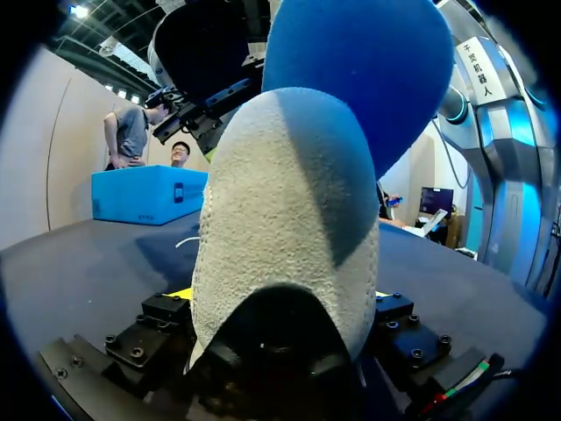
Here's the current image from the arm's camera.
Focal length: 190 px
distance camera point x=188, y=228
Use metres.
0.371 meters.
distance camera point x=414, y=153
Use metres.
2.009 meters.
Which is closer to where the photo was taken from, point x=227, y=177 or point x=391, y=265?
Point x=227, y=177.
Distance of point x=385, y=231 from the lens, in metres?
0.426 meters.
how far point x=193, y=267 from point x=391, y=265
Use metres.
0.261 meters.
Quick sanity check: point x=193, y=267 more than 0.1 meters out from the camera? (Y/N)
Y.
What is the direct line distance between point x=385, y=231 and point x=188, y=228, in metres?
0.477 meters.
